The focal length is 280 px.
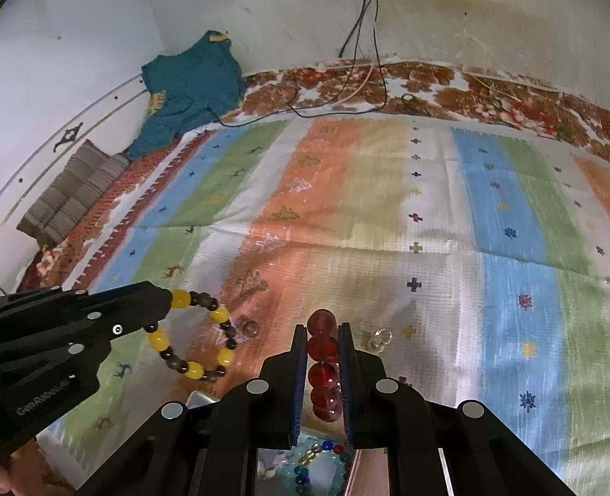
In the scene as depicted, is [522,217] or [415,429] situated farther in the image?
[522,217]

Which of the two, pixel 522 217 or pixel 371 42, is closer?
pixel 522 217

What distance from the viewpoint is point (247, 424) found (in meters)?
0.06

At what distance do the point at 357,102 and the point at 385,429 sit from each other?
752 mm

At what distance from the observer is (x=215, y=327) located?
29.9 centimetres

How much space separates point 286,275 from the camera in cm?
33.8

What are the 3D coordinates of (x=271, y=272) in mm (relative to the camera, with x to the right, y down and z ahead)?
(-42, 30, 344)

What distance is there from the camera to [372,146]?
1.648ft

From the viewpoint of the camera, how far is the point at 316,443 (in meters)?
0.20

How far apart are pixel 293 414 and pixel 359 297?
24.0 cm

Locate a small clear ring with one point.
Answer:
[249, 327]

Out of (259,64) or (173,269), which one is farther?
(259,64)

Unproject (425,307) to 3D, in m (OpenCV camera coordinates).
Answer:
(0.127, 0.062, 0.270)

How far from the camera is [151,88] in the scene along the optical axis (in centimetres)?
88.4

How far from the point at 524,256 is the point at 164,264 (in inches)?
20.34

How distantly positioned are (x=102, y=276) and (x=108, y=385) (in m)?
0.22

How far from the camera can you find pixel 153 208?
0.52 metres

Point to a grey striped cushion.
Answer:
[69,191]

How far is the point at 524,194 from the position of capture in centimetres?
35.4
